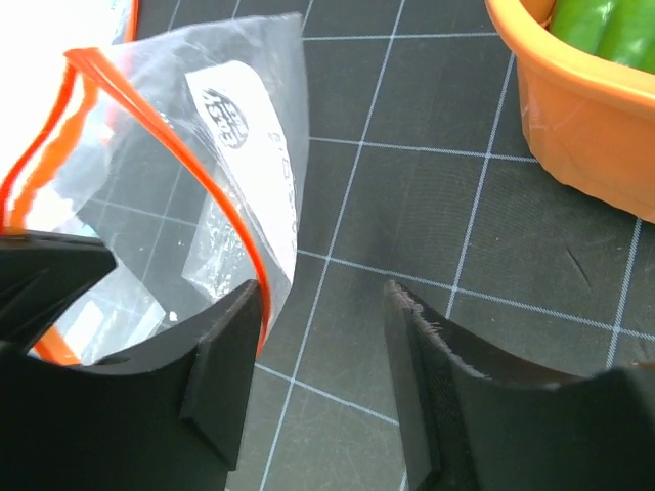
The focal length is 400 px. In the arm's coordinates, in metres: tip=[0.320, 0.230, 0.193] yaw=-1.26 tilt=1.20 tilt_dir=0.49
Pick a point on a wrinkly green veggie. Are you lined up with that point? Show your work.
Wrinkly green veggie: pixel (610, 30)
Where the gripper would land if it went straight down: (423, 328)
Error right in the picture ~ 0.131 m
Error up in the picture ~ 0.148 m
Picture right, in the arm's axes = (cos(yaw), sin(yaw)) = (cos(-1.26), sin(-1.26)) = (0.306, -0.952)
Picture up, in the arm's axes = (-sin(yaw), cos(yaw)) = (0.952, 0.306)
Move = error right * picture right + error up * picture up = 0.131 * (0.306, -0.952) + 0.148 * (0.952, 0.306) = (0.181, -0.079) m
Goal = tip + move = (0.320, 0.230) + (0.181, -0.079) = (0.501, 0.151) m
Length of the move = sqrt(0.181**2 + (-0.079)**2) = 0.197 m
Lined up (within 0.02 m)? 0.197 >= 0.02, so no
